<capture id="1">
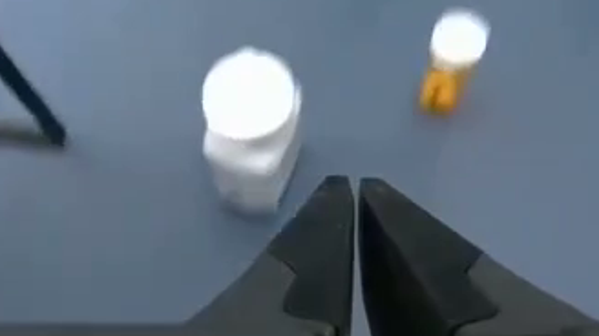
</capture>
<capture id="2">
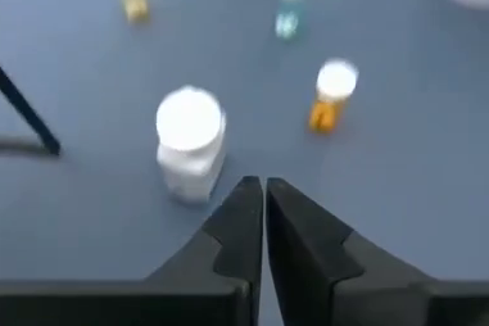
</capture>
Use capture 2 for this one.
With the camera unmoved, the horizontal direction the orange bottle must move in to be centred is left.
